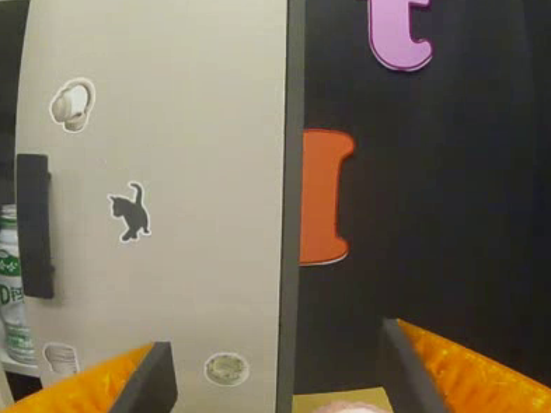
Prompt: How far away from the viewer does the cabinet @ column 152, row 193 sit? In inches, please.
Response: 17.1 in.

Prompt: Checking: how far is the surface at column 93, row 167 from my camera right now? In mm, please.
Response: 423 mm.

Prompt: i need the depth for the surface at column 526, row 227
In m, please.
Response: 0.974 m.

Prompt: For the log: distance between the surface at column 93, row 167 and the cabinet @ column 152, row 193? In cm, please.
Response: 6.8 cm.

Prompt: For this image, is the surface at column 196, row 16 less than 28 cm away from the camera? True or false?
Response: False.

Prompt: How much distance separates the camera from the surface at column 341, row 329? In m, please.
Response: 0.967 m.

